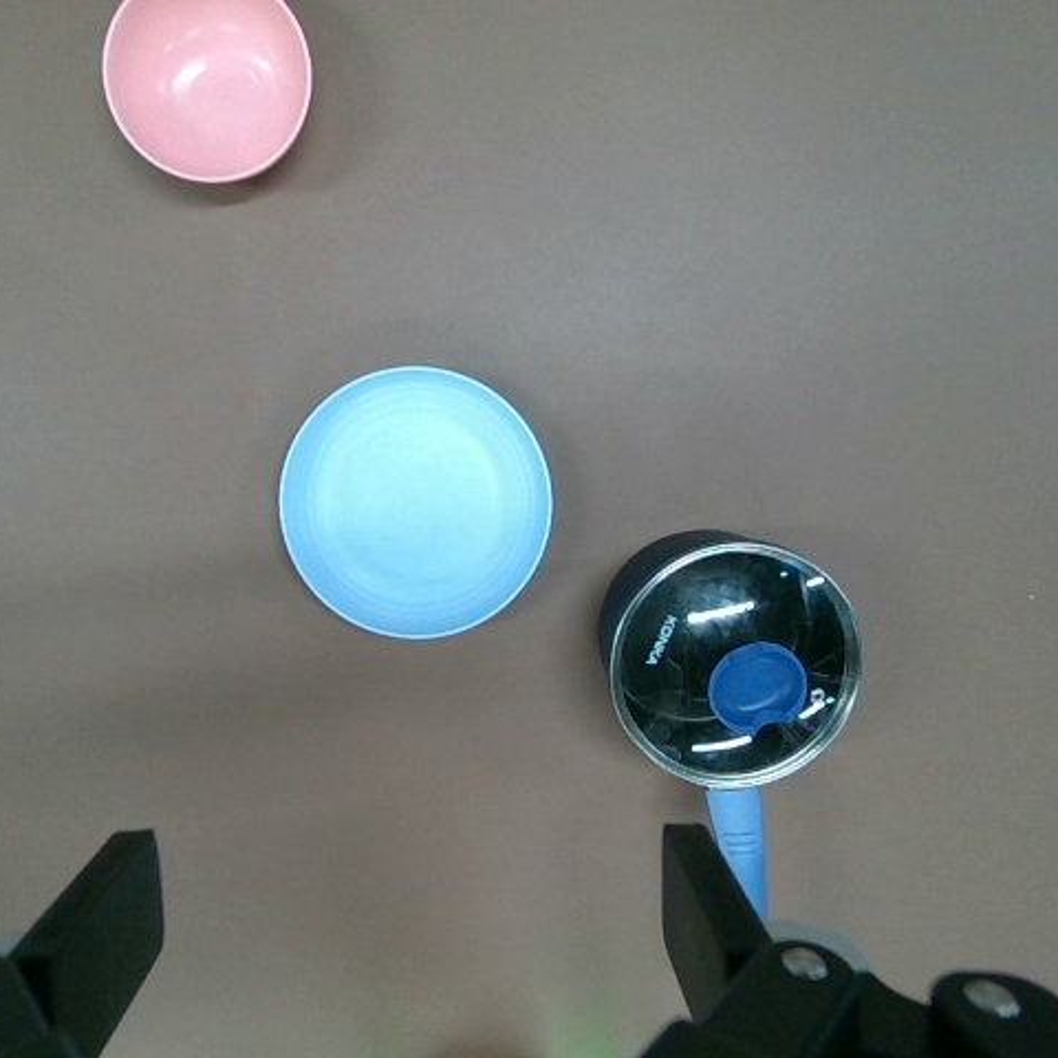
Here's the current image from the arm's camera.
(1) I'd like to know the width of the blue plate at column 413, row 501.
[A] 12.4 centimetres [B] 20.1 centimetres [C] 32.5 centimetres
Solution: B
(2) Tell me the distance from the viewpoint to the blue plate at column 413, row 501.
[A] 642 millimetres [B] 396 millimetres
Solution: A
